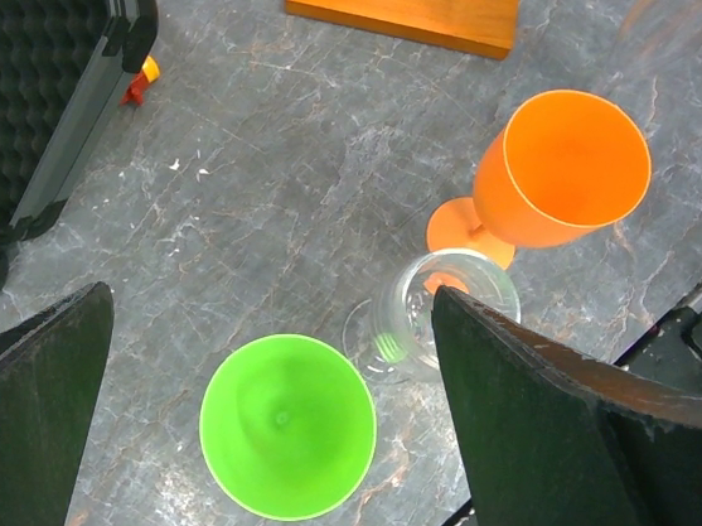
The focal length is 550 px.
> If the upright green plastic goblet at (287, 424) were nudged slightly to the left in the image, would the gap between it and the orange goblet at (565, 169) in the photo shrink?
no
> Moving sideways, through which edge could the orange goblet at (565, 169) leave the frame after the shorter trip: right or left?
right
